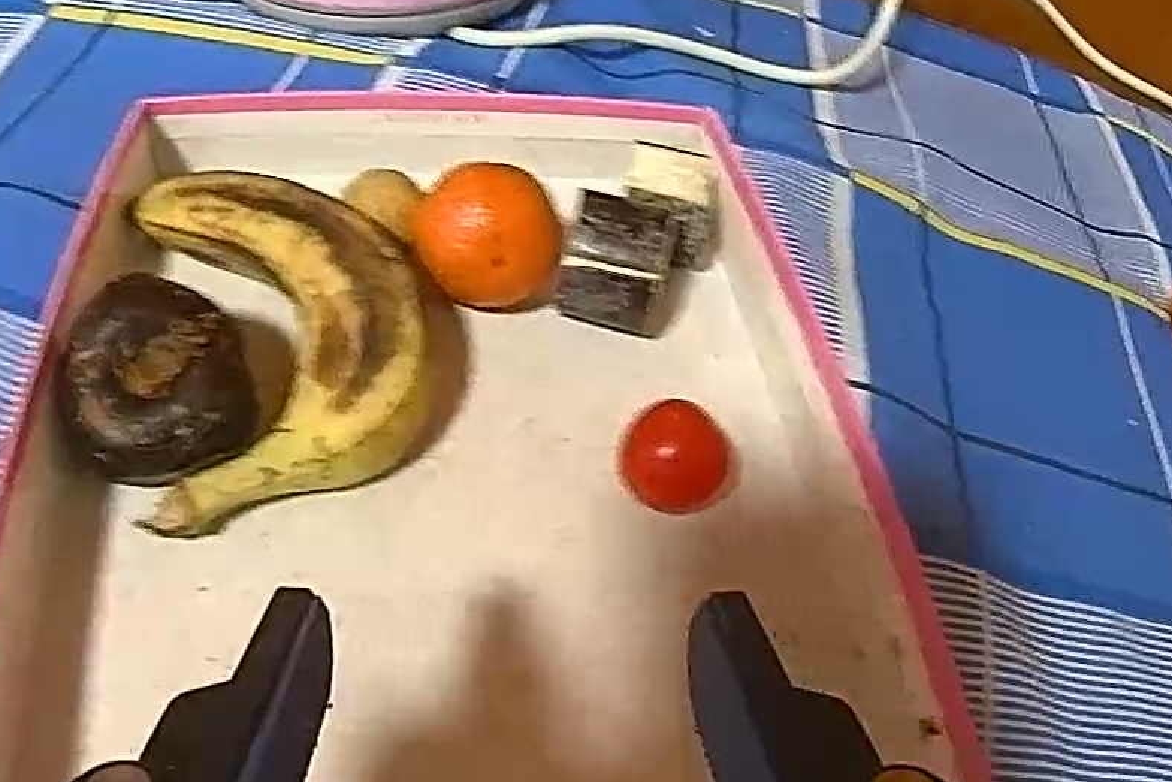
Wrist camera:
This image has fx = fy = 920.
Question: If a scanner moves across this frame left to right, which of the dark round fruit at (151, 374) or the red tomato at (674, 456) gets scanned earlier?
Answer: the dark round fruit

Question: If only a small saucer is free to put one down on, which would fit on it less easily, the red tomato at (674, 456) or the dark round fruit at (151, 374)?
Answer: the dark round fruit

Question: If both sat the same distance from one lamp, which of the dark round fruit at (151, 374) or the red tomato at (674, 456) would cast the smaller shadow?
Answer: the red tomato

Question: If this photo were flipped horizontally, left to right, would the dark round fruit at (151, 374) be on the left or right side of the red tomato at (674, 456)?
Answer: right

